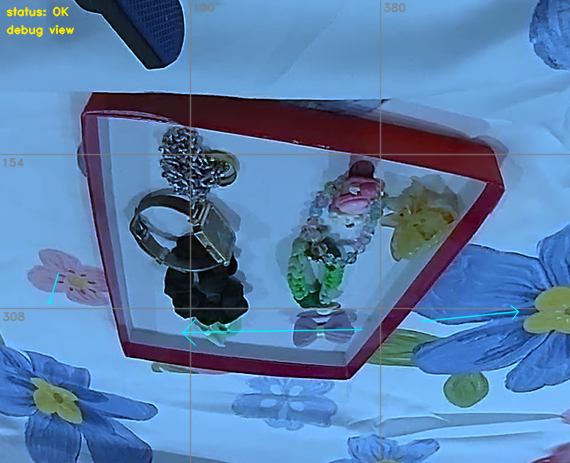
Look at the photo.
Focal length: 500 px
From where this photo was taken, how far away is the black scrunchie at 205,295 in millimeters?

approx. 363mm

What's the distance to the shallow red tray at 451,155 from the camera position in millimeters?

approx. 235mm

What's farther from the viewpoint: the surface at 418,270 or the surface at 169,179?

the surface at 418,270

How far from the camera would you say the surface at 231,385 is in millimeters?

approx. 511mm

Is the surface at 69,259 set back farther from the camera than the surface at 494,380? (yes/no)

no

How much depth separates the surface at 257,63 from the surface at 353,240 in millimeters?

approx. 147mm

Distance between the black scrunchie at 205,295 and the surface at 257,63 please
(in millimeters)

approx. 224mm

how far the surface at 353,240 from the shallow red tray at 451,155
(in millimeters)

approx. 103mm

